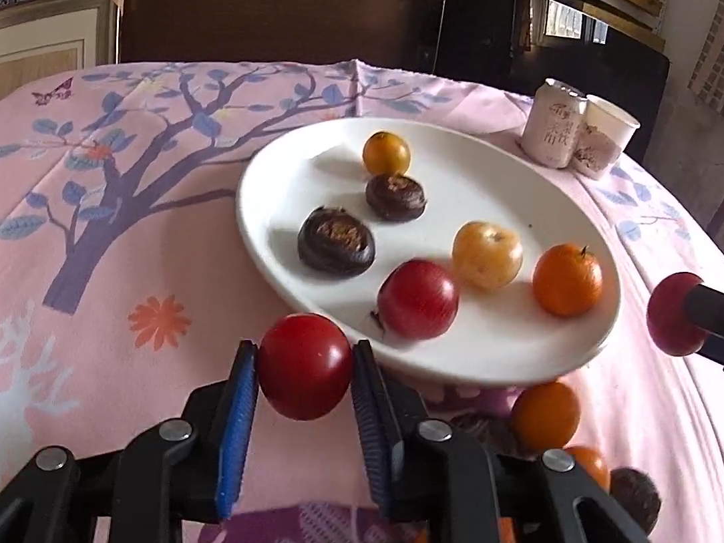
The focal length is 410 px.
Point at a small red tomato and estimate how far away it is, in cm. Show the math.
Location: (304, 376)
Edges: (304, 314), (304, 421)
Size in the image = 421 − 314 = 107 px
True size ≈ 3.1 cm
Depth = focal length × true size ÷ size in the image = 410 × 3.1 ÷ 107 = 11.9 cm
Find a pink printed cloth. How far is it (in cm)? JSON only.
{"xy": [41, 248], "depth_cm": 22.9}
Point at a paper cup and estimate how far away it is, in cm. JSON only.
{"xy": [603, 141], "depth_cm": 35.7}
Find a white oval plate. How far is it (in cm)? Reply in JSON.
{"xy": [296, 161], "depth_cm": 29.1}
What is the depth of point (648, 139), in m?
1.085
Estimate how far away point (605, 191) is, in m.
0.371
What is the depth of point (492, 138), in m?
0.423
